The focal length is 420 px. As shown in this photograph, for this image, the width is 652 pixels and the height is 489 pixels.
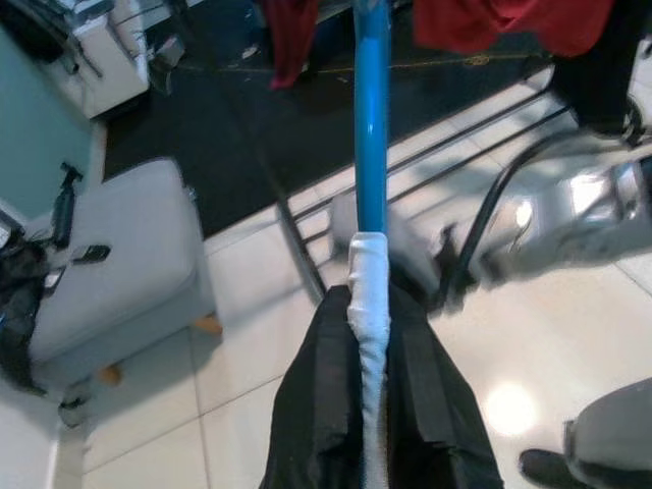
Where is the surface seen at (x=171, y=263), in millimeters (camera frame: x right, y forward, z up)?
(-357, 921, -50)

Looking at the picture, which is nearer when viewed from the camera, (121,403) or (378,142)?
(378,142)

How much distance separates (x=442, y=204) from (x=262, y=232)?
606 millimetres

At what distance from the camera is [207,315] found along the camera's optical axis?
1.107 meters

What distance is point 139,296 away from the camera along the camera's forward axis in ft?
2.948

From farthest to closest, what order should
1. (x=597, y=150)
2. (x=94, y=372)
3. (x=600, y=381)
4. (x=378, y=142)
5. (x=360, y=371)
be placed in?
(x=597, y=150) > (x=94, y=372) > (x=600, y=381) > (x=378, y=142) > (x=360, y=371)

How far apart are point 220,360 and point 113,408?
0.328 metres

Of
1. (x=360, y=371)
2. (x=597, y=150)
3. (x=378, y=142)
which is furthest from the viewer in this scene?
(x=597, y=150)

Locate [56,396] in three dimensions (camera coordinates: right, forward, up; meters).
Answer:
(-0.678, 1.012, -0.386)

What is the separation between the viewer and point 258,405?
3.350 ft

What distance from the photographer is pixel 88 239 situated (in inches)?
41.44

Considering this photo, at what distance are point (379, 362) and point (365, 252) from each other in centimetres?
2.2

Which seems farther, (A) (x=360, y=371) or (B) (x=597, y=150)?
(B) (x=597, y=150)

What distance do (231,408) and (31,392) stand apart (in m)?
0.442

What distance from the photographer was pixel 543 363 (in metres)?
0.928

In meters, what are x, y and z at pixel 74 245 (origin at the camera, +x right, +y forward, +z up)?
(-0.660, 1.056, -0.011)

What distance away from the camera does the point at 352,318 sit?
3.06 inches

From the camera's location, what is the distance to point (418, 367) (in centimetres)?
6.8

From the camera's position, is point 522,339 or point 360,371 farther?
point 522,339

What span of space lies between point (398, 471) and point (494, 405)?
3.140 ft

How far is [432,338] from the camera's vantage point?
0.267ft

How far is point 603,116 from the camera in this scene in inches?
41.67
